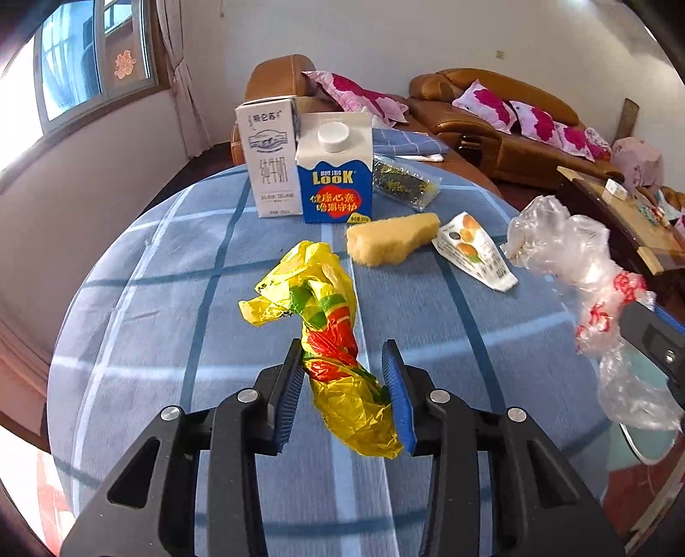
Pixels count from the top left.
The depth at point 123,306 is 7.7 inches.
The distance between the lens and point 492,129 is 51.9 inches.
Along the camera's viewing axis, point 510,212 is 10.6 inches out.
Measured from the camera, point 426,410 is 2.9 inches away.
Comparing point 268,210 and point 466,392, the more distant object is point 268,210.
The Euclidean distance from point 466,392 to point 510,339 measures 2.2 inches.
The depth at point 510,339 is 6.5 inches.
The estimated distance from point 268,210 to point 123,306 is 7.4 inches.
